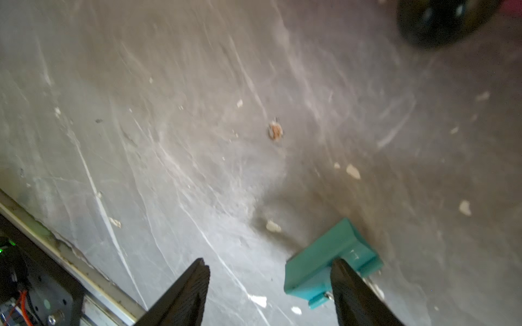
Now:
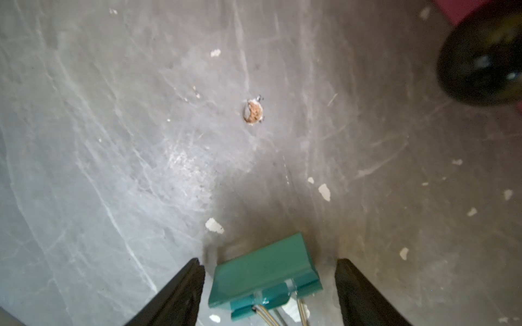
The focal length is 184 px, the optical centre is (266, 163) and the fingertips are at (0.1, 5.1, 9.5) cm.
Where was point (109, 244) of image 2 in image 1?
[208, 258]
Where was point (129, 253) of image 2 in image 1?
[221, 263]
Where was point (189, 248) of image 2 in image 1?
[259, 250]
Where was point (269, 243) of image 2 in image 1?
[323, 232]
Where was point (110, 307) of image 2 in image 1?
[219, 310]
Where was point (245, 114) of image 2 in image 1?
[270, 135]
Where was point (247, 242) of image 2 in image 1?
[303, 234]
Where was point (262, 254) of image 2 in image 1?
[317, 241]
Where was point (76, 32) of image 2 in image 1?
[166, 128]
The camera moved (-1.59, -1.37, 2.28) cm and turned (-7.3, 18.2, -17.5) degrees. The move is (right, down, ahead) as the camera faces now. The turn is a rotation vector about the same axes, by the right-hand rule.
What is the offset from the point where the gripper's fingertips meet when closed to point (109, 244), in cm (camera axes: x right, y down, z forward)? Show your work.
Same point in image 1: (208, 258)
Lens distortion: small
Corrected for the turn = (208, 258) rotated by (7.3, -18.2, 17.5) degrees = (112, 211)
Parallax in y = 211 - 244 = -33 px
Pixels from centre = 211 - 163 = 48 px
Depth = (focal length * move down - pixels from centre * move ahead) / parallax = (184 * (-1.37) - 48 * 2.28) / (-33) = (-252.08 - 109.44) / (-33) = -361.52 / (-33) = 11.0 cm
Right of the camera ~ -9.4 cm
Down from the camera ~ 4.5 cm
From the fingertips = (right, down, depth) - fingertips = (-9.4, 4.5, 11.0) - (0.1, 5.1, 9.5) = (-9.5, -0.6, 1.5) cm
Between the fingers? no
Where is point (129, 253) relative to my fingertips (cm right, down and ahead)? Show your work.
Same point in image 1: (221, 263)
Lens distortion: small
Corrected for the turn = (221, 263) rotated by (7.3, -18.2, 17.5) degrees = (128, 219)
Parallax in y = 219 - 253 = -34 px
Pixels from centre = 219 - 163 = 56 px
Depth = (focal length * move down - pixels from centre * move ahead) / parallax = (184 * (-1.37) - 56 * 2.28) / (-34) = (-252.08 - 127.68) / (-34) = -379.76 / (-34) = 11.2 cm
Right of the camera ~ -8.4 cm
Down from the camera ~ 5.1 cm
From the fingertips = (right, down, depth) - fingertips = (-8.4, 5.1, 11.2) - (0.1, 5.1, 9.5) = (-8.5, 0.0, 1.7) cm
Between the fingers? no
